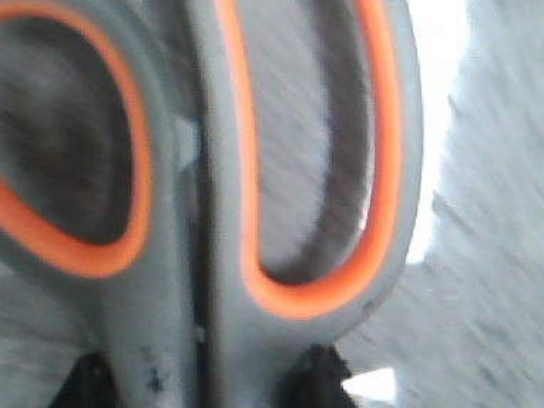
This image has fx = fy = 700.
Compare the depth of the spot at pixel (x=301, y=368) and the spot at pixel (x=288, y=245). Which is farther? Use a full sentence. Seen from the camera, of the spot at pixel (x=301, y=368) and the spot at pixel (x=288, y=245) the further one is the spot at pixel (x=288, y=245).
Compare the depth of the scissors at pixel (x=178, y=329) and the spot at pixel (x=312, y=108). Which is farther? Use a full sentence. Seen from the camera, of the scissors at pixel (x=178, y=329) and the spot at pixel (x=312, y=108) the further one is the spot at pixel (x=312, y=108).
Compare the depth of the spot at pixel (x=212, y=88) and the spot at pixel (x=516, y=388). Which is farther? Use a full sentence. Seen from the camera, of the spot at pixel (x=212, y=88) and the spot at pixel (x=516, y=388) the further one is the spot at pixel (x=516, y=388).
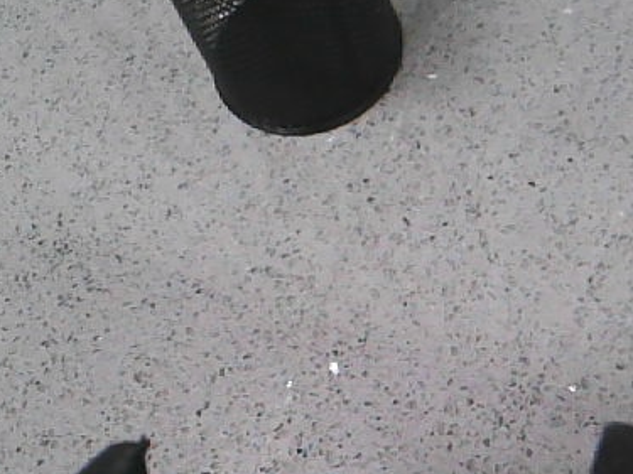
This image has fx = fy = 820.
Compare the depth of the spot at pixel (x=90, y=360) and the bucket at pixel (x=269, y=0). Which is farther? Use a full sentence. Seen from the camera, of the spot at pixel (x=90, y=360) and the bucket at pixel (x=269, y=0) the further one is the spot at pixel (x=90, y=360).
Compare the depth of the spot at pixel (x=97, y=186) and the spot at pixel (x=561, y=397). Which is farther? Use a full sentence. Seen from the camera, of the spot at pixel (x=97, y=186) and the spot at pixel (x=561, y=397) the further one is the spot at pixel (x=97, y=186).
Compare the depth of the spot at pixel (x=525, y=400) and the spot at pixel (x=64, y=358). Which is farther? Use a full sentence. Seen from the camera, of the spot at pixel (x=525, y=400) and the spot at pixel (x=64, y=358) the further one is the spot at pixel (x=64, y=358).
